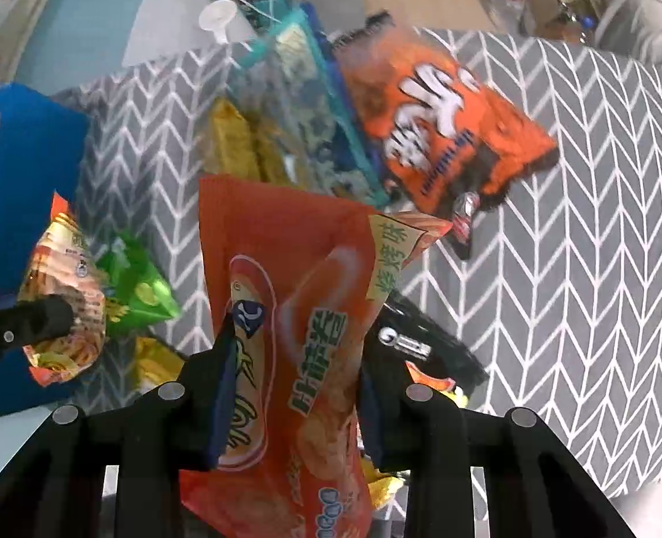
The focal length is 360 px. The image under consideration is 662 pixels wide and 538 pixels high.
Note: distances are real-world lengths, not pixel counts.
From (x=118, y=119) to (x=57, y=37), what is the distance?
16.74 inches

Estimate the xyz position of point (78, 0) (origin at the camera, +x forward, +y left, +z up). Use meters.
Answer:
(0.428, 0.500, 0.538)

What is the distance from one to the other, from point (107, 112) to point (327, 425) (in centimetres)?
36.5

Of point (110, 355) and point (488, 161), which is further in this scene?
point (110, 355)

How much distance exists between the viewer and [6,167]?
203mm

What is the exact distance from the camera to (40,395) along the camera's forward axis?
248 mm

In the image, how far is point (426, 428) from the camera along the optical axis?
72 millimetres

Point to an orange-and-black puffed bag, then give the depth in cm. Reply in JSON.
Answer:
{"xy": [437, 134], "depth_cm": 18.0}

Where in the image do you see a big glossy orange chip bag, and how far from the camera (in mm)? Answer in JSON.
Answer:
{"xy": [295, 325], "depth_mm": 107}

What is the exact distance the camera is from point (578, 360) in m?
0.21

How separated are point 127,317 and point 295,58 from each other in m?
0.23

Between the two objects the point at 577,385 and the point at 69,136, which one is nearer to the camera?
the point at 577,385

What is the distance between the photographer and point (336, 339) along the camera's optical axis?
0.333 ft

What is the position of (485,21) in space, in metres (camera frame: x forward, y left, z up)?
(0.883, -0.536, 0.783)

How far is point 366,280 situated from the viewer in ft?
0.34

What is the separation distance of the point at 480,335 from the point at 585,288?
0.09m

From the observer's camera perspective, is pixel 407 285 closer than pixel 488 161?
No

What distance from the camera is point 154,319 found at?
0.26 m

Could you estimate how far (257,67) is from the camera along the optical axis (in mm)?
232
